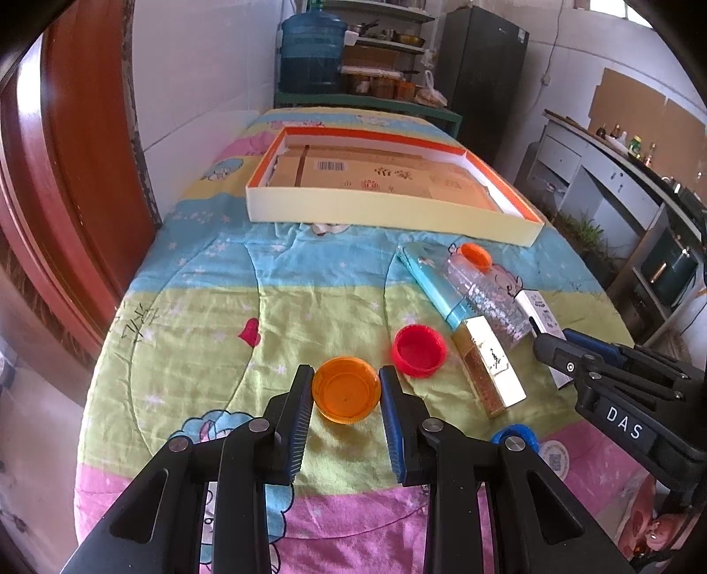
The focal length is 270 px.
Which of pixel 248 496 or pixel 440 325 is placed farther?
pixel 440 325

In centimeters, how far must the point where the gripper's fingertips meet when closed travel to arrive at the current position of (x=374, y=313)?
5.4

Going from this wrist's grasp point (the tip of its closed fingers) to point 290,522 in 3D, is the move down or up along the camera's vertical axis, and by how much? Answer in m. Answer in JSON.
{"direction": "down", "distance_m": 0.062}

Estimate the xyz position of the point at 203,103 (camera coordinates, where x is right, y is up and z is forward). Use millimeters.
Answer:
(-193, 266, 254)

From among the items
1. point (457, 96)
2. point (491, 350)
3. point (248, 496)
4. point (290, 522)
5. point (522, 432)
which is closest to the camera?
point (248, 496)

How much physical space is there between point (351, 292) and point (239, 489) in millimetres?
145

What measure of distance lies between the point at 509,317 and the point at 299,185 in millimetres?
232

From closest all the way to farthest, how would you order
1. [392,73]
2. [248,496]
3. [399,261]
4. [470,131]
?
[248,496] → [399,261] → [392,73] → [470,131]

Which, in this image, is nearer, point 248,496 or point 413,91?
point 248,496

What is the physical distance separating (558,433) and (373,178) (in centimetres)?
30.5

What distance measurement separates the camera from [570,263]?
0.848 feet

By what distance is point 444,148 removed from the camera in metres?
0.378

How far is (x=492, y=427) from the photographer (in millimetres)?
128

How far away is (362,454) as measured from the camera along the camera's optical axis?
4.55 inches

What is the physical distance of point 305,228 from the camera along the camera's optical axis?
223 millimetres

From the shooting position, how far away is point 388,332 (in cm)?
16.6

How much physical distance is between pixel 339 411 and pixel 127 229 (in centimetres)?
21.2

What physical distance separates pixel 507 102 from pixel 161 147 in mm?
2515

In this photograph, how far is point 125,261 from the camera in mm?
166

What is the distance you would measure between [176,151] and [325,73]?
3.219 ft

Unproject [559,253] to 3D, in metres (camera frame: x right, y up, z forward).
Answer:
(0.269, 0.062, 0.267)

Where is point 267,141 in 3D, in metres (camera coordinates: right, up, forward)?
(-0.131, 0.264, 0.377)

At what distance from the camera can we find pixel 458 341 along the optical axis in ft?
0.522

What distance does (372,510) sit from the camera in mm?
97

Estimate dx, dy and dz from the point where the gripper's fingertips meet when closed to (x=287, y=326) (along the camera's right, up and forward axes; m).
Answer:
(-0.036, 0.020, 0.028)

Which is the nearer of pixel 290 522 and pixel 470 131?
pixel 290 522

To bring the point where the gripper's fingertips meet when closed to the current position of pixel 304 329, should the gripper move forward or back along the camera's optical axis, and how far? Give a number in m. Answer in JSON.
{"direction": "forward", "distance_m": 0.029}
